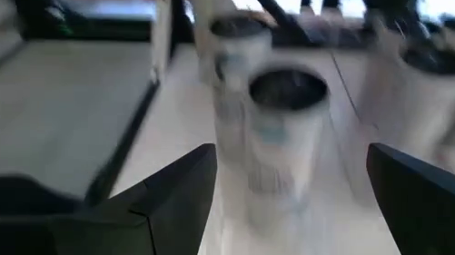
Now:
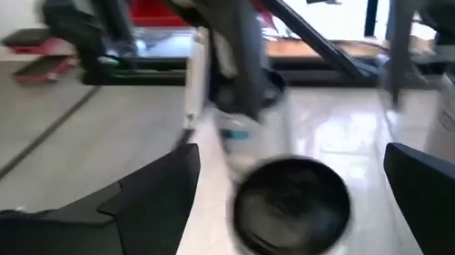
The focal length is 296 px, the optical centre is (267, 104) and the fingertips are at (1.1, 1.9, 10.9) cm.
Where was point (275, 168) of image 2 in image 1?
[279, 74]
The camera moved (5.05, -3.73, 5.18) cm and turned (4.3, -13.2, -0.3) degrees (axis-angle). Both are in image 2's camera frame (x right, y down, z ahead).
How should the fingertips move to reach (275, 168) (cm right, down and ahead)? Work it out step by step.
Same point in image 1: (279, 74)
Lens distortion: small
Corrected for the turn = (279, 74) rotated by (-4.3, 13.2, 0.3) degrees = (349, 96)
Disparity in x = 349 − 275 = 74 px
Pixels from centre = 349 − 267 = 82 px
Depth = (focal length × move right − pixels from centre × move ahead) / disparity = (296 × 5.05 − 82 × 5.18) / 74 = (1494.8 − 424.76) / 74 = 1070.04 / 74 = 14.5 cm
Right of the camera = (x − centre x) × depth / focal length = (275 − 267) × 14.5 / 296 = 0.4 cm
Down from the camera = (y − centre y) × depth / focal length = (168 − 104) × 14.5 / 296 = 3.1 cm
From the fingertips = (right, down, depth) − fingertips = (0.4, 3.1, 14.5) − (1.1, 1.9, 10.9) = (-0.7, 1.2, 3.6) cm
Would the fingertips close on that exact spot? no
